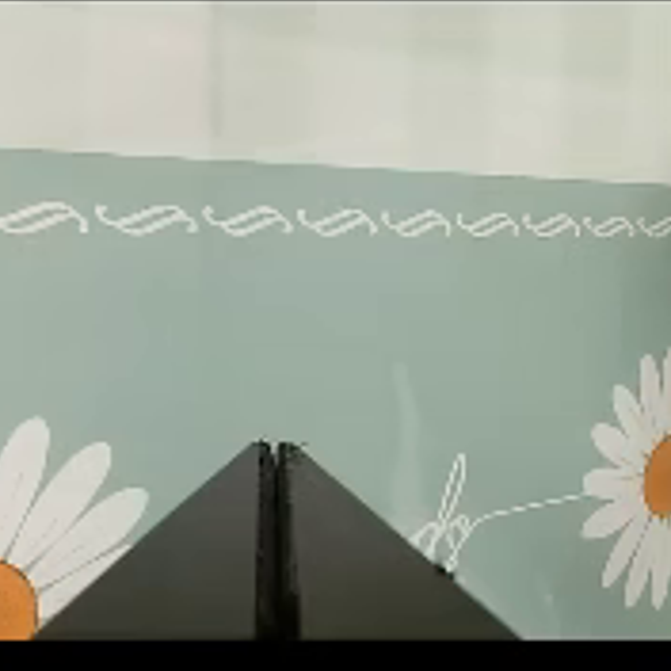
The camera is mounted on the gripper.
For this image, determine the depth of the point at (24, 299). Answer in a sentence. From the lens, the point at (24, 299) is about 24.9 cm away.
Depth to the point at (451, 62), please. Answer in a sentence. Along the camera's viewing axis, the point at (451, 62) is 32.7 cm out.
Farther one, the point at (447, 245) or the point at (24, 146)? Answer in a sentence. When the point at (447, 245) and the point at (24, 146) are compared by camera distance, the farther is the point at (447, 245).
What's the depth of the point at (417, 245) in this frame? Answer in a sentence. From the viewpoint of this photo, the point at (417, 245) is 32.6 cm away.
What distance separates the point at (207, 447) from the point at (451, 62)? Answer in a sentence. The distance separating the point at (207, 447) and the point at (451, 62) is roughly 16.0 cm.
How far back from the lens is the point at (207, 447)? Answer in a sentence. The point at (207, 447) sits 28.5 cm from the camera.
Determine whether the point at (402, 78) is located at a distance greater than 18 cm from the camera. yes
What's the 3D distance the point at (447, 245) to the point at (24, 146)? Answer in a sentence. The distance from the point at (447, 245) to the point at (24, 146) is 15.5 cm.
